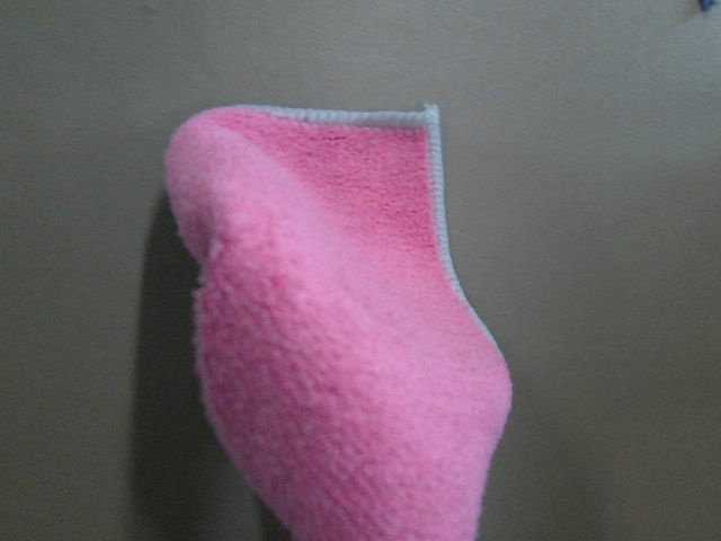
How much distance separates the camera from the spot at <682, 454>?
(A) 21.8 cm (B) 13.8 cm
A
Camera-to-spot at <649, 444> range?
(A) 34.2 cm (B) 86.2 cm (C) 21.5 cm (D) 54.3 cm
C
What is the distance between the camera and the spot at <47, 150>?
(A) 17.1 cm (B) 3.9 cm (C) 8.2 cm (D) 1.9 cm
A
